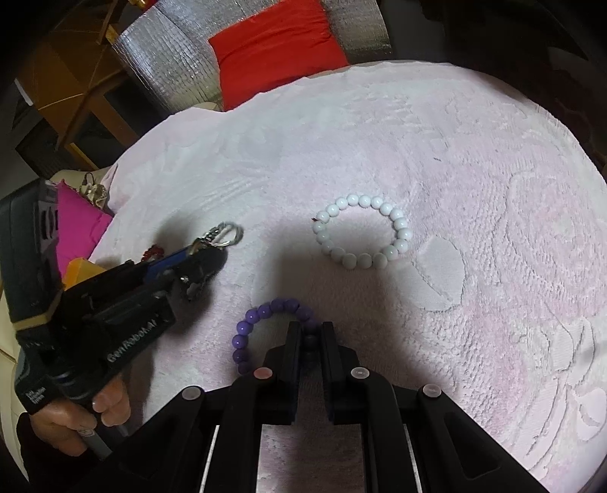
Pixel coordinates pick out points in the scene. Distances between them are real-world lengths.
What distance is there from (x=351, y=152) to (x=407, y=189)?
7.0cm

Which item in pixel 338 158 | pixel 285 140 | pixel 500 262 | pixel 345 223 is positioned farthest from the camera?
pixel 285 140

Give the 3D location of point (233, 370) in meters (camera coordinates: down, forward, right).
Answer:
(0.067, 0.136, -0.048)

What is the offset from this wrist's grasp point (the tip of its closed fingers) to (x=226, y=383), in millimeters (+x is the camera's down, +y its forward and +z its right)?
(40, 5, -54)

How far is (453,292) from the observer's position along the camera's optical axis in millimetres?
113

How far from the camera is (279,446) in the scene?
0.104m

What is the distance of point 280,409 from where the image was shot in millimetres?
65

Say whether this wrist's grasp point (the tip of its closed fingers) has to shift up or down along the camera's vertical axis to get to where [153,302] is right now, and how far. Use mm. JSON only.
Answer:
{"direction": "up", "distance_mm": 20}

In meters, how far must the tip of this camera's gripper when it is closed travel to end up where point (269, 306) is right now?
0.031

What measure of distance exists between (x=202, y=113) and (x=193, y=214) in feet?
1.530

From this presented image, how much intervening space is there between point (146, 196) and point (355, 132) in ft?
1.396

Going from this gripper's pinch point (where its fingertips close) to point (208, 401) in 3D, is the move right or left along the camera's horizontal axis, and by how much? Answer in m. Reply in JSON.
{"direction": "left", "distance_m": 0.035}

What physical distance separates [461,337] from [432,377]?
27 millimetres

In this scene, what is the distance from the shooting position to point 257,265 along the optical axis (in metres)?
0.168

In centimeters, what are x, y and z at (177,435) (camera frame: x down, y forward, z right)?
(4.6, 4.4, -3.5)

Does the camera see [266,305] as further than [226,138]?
No

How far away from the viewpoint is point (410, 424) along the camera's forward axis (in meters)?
0.061

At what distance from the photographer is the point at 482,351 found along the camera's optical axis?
3.61 inches

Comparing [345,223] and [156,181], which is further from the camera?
[156,181]

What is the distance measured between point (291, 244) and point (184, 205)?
0.595 feet

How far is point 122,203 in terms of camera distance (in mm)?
538

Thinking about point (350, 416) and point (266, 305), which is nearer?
point (350, 416)

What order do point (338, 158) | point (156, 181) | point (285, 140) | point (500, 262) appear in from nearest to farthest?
1. point (500, 262)
2. point (338, 158)
3. point (285, 140)
4. point (156, 181)

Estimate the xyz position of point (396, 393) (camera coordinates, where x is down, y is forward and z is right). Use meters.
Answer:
(0.044, 0.069, 0.031)

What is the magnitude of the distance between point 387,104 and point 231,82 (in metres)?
0.594

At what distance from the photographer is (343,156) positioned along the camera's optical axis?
7.62 inches

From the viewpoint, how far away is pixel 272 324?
143 mm
